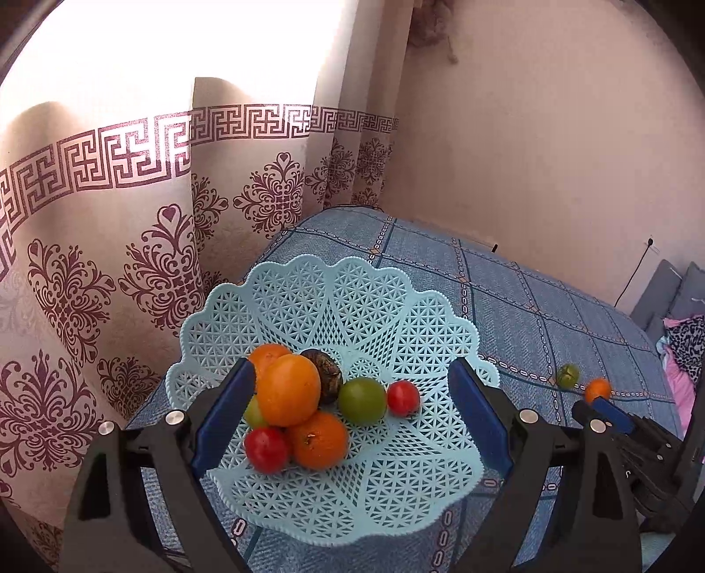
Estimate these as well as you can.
**Question:** Roughly how far is the pale blue plastic lattice basket at (353, 300) from the full-length cream curtain at (132, 247) in the actual scene (mm)? Roughly is fine.
**Answer:** 199 mm

**Question:** The full-length cream curtain at (132, 247) — depth (mm)? Roughly is fine.
**Answer:** 165 mm

**Question:** Guess how far the point at (148, 123) is from the lens. (in mm) Roughly is fine.
**Answer:** 117 mm

**Question:** How far is the pale blue plastic lattice basket at (353, 300) from me, looking through this camera (mm)? Roughly is fine.
**Answer:** 244 mm

**Question:** How far does the camera sit from the point at (426, 421) (mm)? Roughly is fine.
**Answer:** 178 mm

**Question:** What's the range from the camera to the point at (479, 96) (mm)? Roughly is fine.
**Answer:** 800 mm

**Question:** Which has more distance from the camera: the point at (230, 259) or the point at (246, 351)?
**Answer:** the point at (230, 259)

